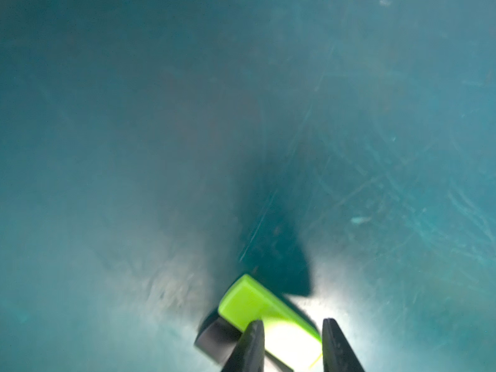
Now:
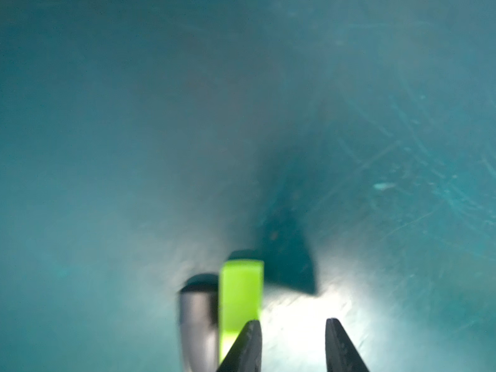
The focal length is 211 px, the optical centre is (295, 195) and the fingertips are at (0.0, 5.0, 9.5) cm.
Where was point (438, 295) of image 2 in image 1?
[411, 320]
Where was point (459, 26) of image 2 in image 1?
[424, 76]
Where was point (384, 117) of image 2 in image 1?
[359, 157]
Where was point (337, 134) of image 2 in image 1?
[316, 172]
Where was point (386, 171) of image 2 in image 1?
[362, 206]
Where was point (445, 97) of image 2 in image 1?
[413, 139]
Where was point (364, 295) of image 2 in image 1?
[345, 323]
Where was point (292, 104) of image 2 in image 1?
[272, 143]
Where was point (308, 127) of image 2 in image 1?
[287, 165]
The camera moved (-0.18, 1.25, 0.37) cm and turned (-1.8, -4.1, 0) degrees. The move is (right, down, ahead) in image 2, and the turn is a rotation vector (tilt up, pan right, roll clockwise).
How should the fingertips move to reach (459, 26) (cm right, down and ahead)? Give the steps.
Same point in image 1: (424, 76)
Lens distortion: small
Without the rotation = (424, 76) rotated by (1.8, 4.1, 0) degrees = (449, 61)
Disparity in y = 61 - 26 = 35 px
Pixels from centre = 61 - 195 = -134 px
Depth = (focal length · move down - pixels from centre · move ahead) / disparity = (211 · 1.25 - (-134) · 0.37) / 35 = (263.75 - (-49.58)) / 35 = 313.33 / 35 = 9.0 cm
Right of the camera ≈ 7.0 cm
Down from the camera ≈ -6.8 cm
From the fingertips = (right, down, depth) - fingertips = (7.0, -6.8, 9.0) - (0.0, 5.0, 9.5) = (7.0, -11.8, -0.5) cm
If I closed now, would that point be between the fingertips? no
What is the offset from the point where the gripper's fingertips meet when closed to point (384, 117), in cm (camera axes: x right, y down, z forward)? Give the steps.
Same point in image 1: (359, 157)
Lens distortion: small
Without the rotation = (359, 157) rotated by (1.8, 4.1, 0) degrees = (376, 149)
Disparity in y = 149 - 117 = 32 px
Pixels from centre = 149 - 195 = -46 px
Depth = (focal length · move down - pixels from centre · move ahead) / disparity = (211 · 1.25 - (-46) · 0.37) / 32 = (263.75 - (-17.02)) / 32 = 280.77 / 32 = 8.8 cm
Right of the camera = (x - centre x) · depth / focal length = (384 - 295) · 8.8 / 211 = 3.7 cm
Down from the camera = (y - centre y) · depth / focal length = (117 - 195) · 8.8 / 211 = -3.3 cm
From the fingertips = (right, down, depth) - fingertips = (3.7, -3.3, 8.8) - (0.0, 5.0, 9.5) = (3.7, -8.3, -0.7) cm
If I closed now, would that point be between the fingertips? no
